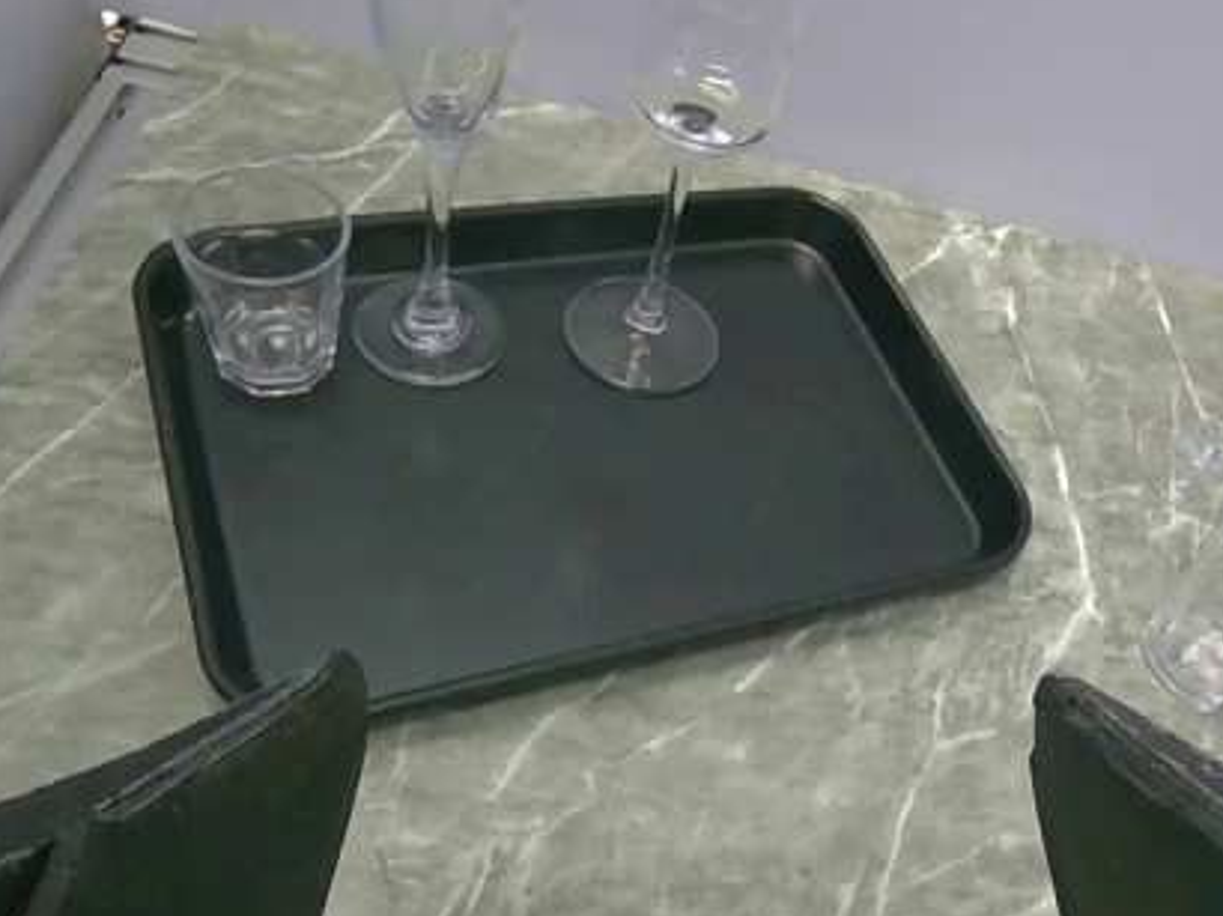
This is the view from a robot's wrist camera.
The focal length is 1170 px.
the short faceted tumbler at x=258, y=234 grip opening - 5 cm
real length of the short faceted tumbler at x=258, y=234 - 9 cm
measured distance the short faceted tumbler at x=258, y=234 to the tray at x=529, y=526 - 16 cm
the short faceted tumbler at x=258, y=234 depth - 46 cm
